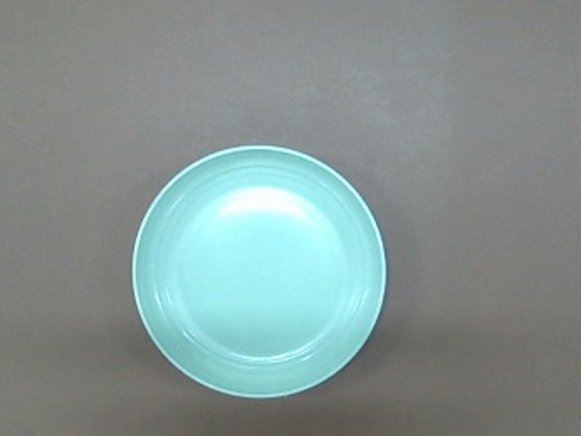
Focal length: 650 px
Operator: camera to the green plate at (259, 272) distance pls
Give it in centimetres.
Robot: About 53 cm.
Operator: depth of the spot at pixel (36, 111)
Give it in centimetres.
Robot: About 53 cm.
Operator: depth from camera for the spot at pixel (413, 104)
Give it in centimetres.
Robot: About 53 cm.
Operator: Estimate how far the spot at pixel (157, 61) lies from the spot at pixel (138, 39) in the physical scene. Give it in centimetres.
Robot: About 2 cm.
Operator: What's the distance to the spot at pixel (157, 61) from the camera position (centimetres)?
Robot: About 53 cm.
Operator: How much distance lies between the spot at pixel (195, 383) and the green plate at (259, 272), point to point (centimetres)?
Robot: About 11 cm.
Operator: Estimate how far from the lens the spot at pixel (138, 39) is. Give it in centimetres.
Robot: About 53 cm.
